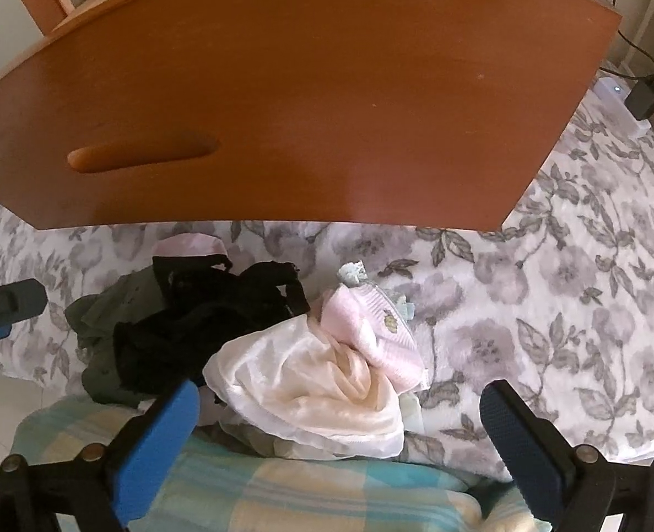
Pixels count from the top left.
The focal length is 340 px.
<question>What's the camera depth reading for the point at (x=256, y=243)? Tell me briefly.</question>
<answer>Roughly 327 millimetres from the viewpoint.</answer>
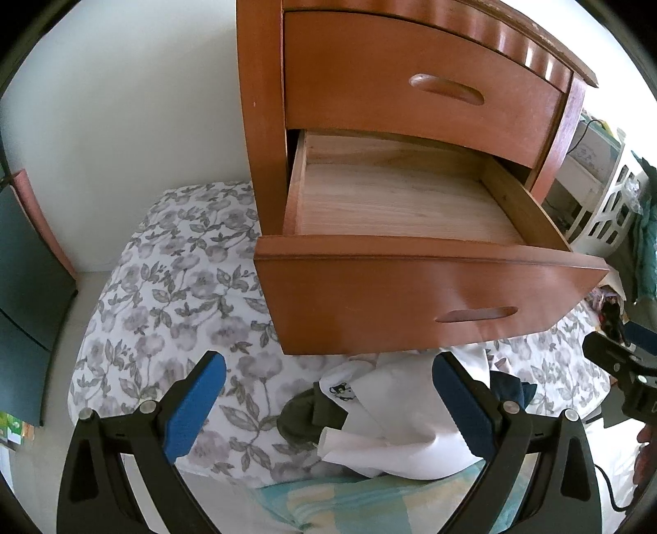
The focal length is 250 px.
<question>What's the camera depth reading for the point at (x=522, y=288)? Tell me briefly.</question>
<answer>Roughly 168 millimetres from the viewpoint.</answer>
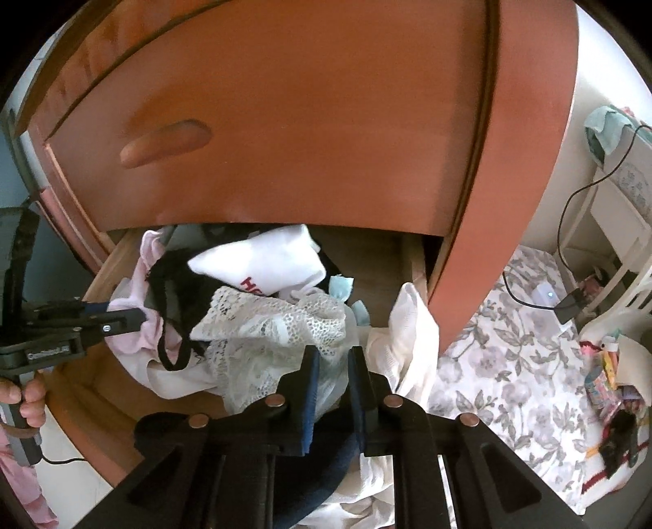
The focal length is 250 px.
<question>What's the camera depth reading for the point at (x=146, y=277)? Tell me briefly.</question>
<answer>Roughly 156 millimetres from the viewpoint.</answer>
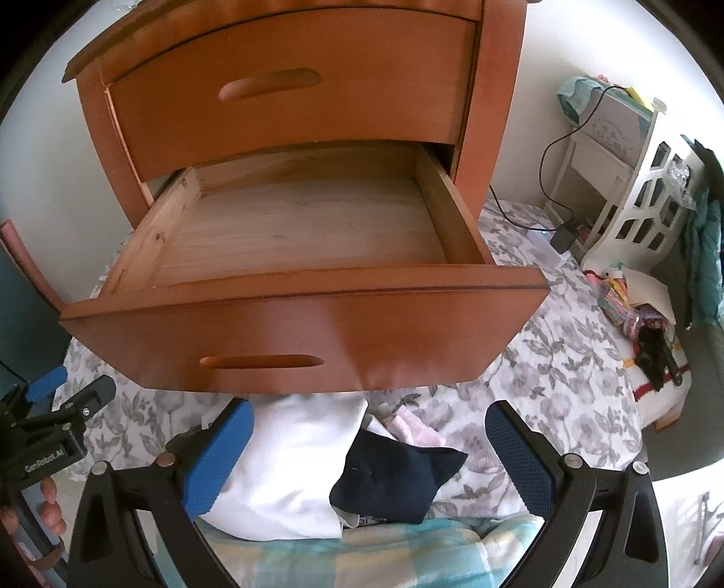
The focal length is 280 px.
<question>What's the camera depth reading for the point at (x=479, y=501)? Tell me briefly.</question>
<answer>Roughly 277 millimetres from the viewpoint.</answer>
